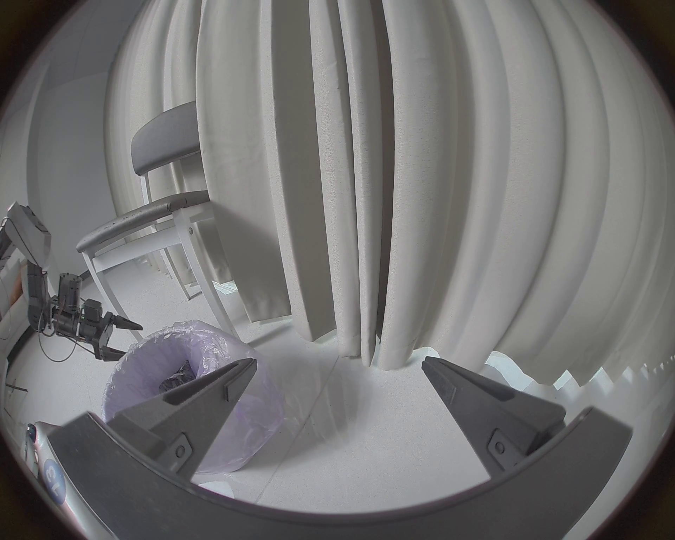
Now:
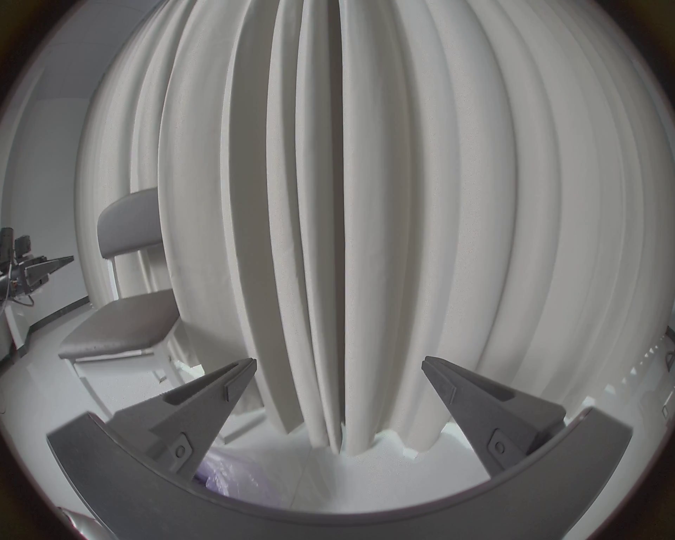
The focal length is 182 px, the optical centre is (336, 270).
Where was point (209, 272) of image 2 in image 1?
[242, 146]
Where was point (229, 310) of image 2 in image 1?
[260, 188]
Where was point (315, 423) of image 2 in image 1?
[345, 314]
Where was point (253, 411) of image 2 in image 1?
[279, 319]
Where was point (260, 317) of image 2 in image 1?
[293, 168]
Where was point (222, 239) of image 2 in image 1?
[257, 113]
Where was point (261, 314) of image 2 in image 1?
[294, 163]
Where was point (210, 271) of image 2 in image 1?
[243, 145]
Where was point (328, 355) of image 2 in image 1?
[371, 182]
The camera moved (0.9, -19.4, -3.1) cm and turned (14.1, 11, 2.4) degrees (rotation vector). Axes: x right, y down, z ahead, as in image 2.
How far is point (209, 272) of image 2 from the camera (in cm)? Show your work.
Match in image 1: (242, 146)
Lens distortion: too large to triangulate
Depth: about 38.1 cm
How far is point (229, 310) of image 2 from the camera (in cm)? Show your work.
Match in image 1: (260, 188)
Lens distortion: too large to triangulate
Depth: about 42.1 cm
